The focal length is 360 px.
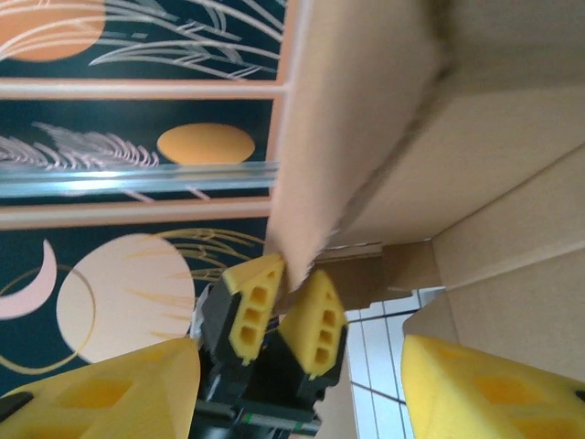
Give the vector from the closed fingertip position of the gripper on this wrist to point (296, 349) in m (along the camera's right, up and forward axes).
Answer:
(0.001, -0.047, 0.139)

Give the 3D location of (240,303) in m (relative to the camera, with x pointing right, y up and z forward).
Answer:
(-0.028, -0.044, 0.200)

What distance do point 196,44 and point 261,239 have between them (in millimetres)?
404

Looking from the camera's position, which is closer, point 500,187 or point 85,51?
point 500,187

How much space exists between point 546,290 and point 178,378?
223 millimetres

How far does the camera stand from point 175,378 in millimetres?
78

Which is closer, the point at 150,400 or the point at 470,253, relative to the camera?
the point at 150,400

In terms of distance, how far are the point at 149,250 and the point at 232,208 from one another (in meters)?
0.19

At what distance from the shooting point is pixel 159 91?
522 millimetres

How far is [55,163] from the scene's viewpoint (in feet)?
2.24

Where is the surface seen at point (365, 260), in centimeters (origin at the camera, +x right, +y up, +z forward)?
(6.9, -3.5, 34.0)

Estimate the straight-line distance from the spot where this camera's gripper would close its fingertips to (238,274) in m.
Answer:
0.12

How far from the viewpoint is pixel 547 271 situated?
21.3 cm

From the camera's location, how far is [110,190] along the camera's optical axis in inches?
28.85

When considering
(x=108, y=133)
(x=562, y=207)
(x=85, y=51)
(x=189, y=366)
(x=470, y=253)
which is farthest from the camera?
(x=108, y=133)

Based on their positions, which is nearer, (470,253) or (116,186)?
(470,253)

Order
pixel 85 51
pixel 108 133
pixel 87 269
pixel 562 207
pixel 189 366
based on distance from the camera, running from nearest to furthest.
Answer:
pixel 189 366 → pixel 562 207 → pixel 85 51 → pixel 108 133 → pixel 87 269

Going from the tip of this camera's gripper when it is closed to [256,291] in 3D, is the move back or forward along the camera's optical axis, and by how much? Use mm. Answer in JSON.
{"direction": "forward", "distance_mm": 119}

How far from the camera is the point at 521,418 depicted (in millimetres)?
56

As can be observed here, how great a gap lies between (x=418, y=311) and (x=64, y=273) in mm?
650

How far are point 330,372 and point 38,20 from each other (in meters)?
0.47

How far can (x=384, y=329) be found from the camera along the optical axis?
468 millimetres

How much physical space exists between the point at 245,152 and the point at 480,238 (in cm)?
52.6

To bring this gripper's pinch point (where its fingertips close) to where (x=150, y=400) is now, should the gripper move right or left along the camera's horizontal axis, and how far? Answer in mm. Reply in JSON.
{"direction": "left", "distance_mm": 28}

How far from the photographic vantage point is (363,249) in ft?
1.10

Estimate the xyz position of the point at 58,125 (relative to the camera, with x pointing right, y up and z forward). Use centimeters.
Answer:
(-37.4, 15.6, 57.4)

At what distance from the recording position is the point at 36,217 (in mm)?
707
